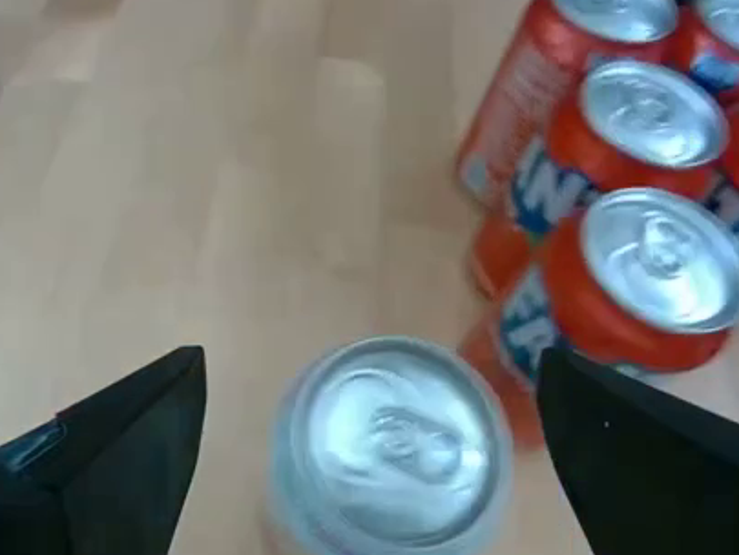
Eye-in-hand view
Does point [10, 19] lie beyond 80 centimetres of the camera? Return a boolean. False
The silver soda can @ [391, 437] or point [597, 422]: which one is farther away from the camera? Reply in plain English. Farther: the silver soda can @ [391, 437]
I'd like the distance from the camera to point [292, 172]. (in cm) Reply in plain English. Its depth is about 34.4 centimetres.
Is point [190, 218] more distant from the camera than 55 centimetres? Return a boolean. False
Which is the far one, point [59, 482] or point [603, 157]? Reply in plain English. The more distant is point [603, 157].
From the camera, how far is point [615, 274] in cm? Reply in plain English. About 19.2 centimetres.
